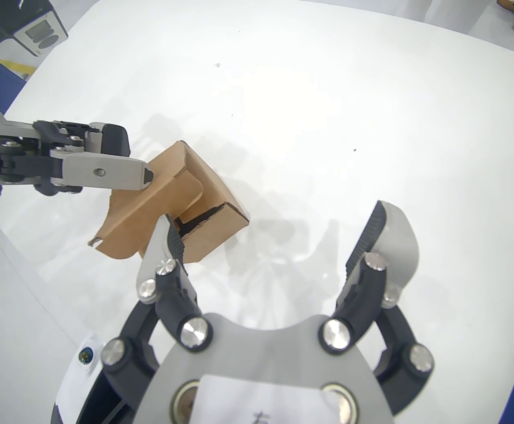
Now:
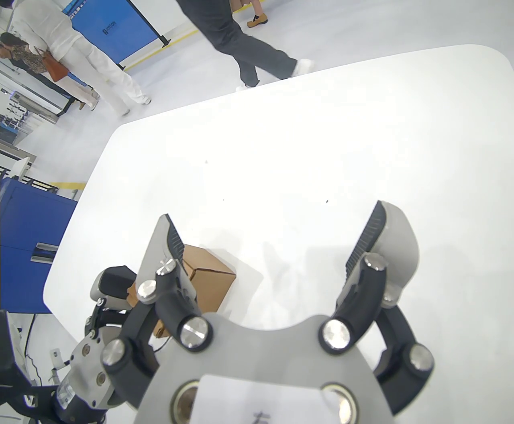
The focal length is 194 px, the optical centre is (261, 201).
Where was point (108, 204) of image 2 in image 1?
[72, 84]
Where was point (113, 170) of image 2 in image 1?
[86, 45]
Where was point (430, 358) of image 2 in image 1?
on the gripper
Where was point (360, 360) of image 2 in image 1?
on the gripper
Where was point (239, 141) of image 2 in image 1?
[268, 54]
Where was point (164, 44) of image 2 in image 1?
out of view
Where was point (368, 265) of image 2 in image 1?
on the gripper
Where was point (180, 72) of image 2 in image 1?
out of view
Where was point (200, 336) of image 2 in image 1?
on the gripper
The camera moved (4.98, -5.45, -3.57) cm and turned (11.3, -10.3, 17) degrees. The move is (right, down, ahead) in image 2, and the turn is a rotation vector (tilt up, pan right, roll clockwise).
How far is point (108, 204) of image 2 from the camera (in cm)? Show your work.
In image 1: (72, 84)
Lens distortion: too large to triangulate
Estimated depth: about 49.9 cm
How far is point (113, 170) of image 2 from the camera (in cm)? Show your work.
In image 1: (86, 45)
Lens distortion: too large to triangulate
Estimated depth: about 56.5 cm
